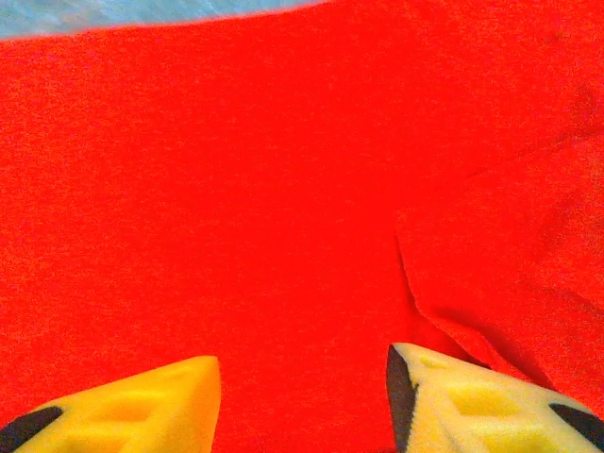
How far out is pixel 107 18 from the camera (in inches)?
7.42

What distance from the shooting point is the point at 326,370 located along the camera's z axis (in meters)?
0.17

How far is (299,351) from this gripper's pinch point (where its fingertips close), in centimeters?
8.1

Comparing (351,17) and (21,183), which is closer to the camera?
(21,183)

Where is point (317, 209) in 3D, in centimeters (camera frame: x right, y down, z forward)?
(1.0, -0.9, 18.0)

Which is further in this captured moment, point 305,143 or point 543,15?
point 543,15

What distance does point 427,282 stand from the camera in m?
0.18

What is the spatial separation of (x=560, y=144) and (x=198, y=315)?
0.21 metres

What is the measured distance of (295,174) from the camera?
180mm

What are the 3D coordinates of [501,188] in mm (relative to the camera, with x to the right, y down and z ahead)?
(105, -20, 190)

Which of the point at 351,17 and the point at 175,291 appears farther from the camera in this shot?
the point at 351,17

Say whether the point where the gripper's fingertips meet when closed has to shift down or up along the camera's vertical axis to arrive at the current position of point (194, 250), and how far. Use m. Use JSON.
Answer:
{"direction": "up", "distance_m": 0.024}

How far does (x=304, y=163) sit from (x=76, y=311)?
12.5 cm

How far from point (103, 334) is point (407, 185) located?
0.526 ft

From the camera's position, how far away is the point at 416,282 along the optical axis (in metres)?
0.18

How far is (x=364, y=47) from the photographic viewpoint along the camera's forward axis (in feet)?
0.64

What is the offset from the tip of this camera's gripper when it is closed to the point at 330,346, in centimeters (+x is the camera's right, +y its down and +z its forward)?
(1.4, 2.1, 7.9)

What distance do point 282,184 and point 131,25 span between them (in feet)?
0.38

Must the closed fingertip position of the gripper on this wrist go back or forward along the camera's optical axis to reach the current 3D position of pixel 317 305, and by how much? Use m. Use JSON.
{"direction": "forward", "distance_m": 0.081}

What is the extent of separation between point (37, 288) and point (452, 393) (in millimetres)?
176

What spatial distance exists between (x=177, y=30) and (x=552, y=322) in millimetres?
239

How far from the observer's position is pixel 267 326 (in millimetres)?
171

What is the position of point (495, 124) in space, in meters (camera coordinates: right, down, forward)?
(0.106, -0.055, 0.196)

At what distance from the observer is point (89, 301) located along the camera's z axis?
16.6cm

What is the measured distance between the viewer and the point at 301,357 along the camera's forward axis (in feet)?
0.56
